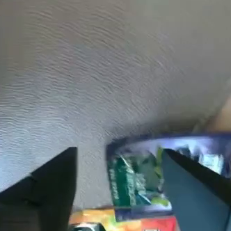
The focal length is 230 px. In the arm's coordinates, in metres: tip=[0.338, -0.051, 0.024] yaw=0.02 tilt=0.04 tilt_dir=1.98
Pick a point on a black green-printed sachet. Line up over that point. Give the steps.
Black green-printed sachet: at (154, 176)
Spot straight below the gripper: (123, 148)
Error right in the image ≈ 0.018 m
Error up in the image ≈ -0.017 m
Image right, in the arm's axes = (cos(yaw), sin(yaw)) = (cos(0.02), sin(0.02)) = (1.000, 0.020)
Image up, in the arm's axes = (-sin(yaw), cos(yaw)) = (-0.020, 1.000)
Move = error right × image right + error up × image up = 0.018 × (1.000, 0.020) + (-0.017) × (-0.020, 1.000) = (0.018, -0.017) m
Goal = tip + move = (0.338, -0.051) + (0.018, -0.017) = (0.356, -0.068) m
Distance to move = √(0.018² + (-0.017)²) = 0.025 m
Already lined up (within 0.02 m)? 0.025 ≥ 0.02, so no
